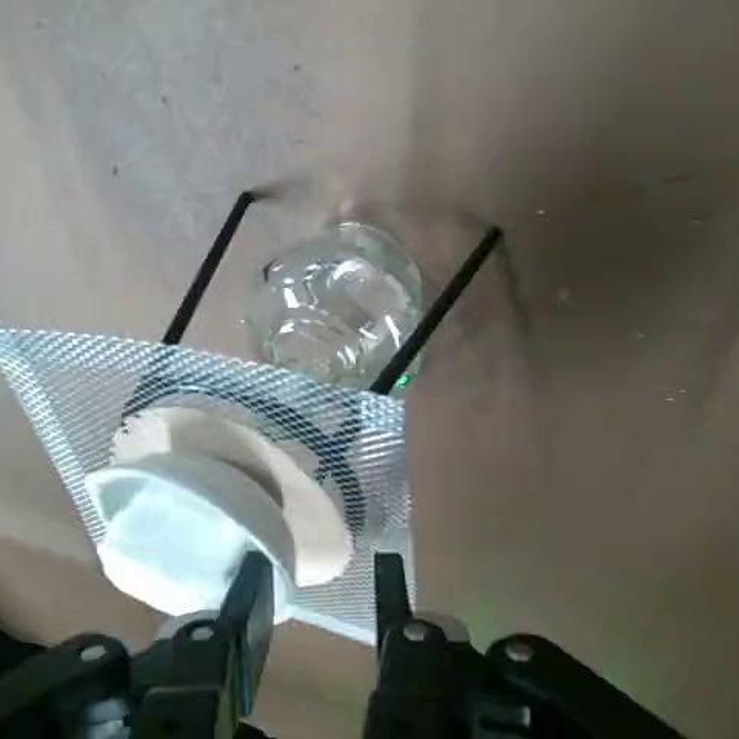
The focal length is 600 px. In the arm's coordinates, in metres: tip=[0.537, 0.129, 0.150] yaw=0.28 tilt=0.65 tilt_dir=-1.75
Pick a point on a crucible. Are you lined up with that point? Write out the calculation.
Crucible: pixel (173, 531)
Spot straight below the gripper: (344, 535)
Error right in the picture: about -0.038 m
Error up in the picture: about 0.014 m
Picture right, in the arm's axes = (cos(yaw), sin(yaw)) = (cos(0.28), sin(0.28)) = (0.961, 0.276)
Picture up, in the arm's axes = (-sin(yaw), cos(yaw)) = (-0.276, 0.961)
Move = error right * picture right + error up * picture up = -0.038 * (0.961, 0.276) + 0.014 * (-0.276, 0.961) = (-0.040, 0.003) m
New position = tip + move = (0.537, 0.129) + (-0.040, 0.003) = (0.497, 0.132) m
Distance to move = sqrt((-0.040)^2 + 0.003^2) = 0.040 m
Lined up (within 0.02 m)? 0.040 >= 0.02, so no
